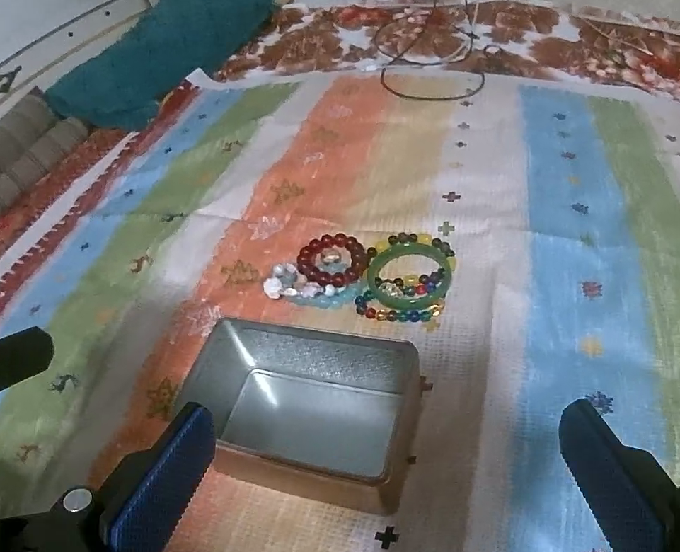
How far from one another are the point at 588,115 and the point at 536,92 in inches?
3.96

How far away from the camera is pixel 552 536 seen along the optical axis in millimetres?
207

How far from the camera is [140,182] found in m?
0.593

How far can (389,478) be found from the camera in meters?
0.207

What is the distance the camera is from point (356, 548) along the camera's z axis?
0.752ft

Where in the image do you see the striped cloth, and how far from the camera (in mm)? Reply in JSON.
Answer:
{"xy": [565, 180], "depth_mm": 443}

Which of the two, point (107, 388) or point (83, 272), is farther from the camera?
point (83, 272)

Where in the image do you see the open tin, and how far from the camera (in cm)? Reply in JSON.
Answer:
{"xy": [318, 393], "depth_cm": 30.9}

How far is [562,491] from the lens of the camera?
22.6 centimetres

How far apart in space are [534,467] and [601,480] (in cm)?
19.4

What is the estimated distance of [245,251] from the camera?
43.8 centimetres

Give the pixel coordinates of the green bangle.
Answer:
[410,274]

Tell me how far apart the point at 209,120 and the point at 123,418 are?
54.3 centimetres

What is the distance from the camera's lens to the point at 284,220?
1.528 feet

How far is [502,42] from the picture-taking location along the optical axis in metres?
0.741

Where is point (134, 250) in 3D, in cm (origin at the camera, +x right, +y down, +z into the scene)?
(-24.5, -3.1, 47.6)

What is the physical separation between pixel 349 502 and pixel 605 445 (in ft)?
0.634

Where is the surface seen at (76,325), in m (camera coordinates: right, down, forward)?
(-0.285, 0.050, 0.404)

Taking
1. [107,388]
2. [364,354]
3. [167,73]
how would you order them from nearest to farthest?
[364,354] → [107,388] → [167,73]

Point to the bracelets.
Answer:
(374, 280)

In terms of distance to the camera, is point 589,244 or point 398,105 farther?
point 398,105
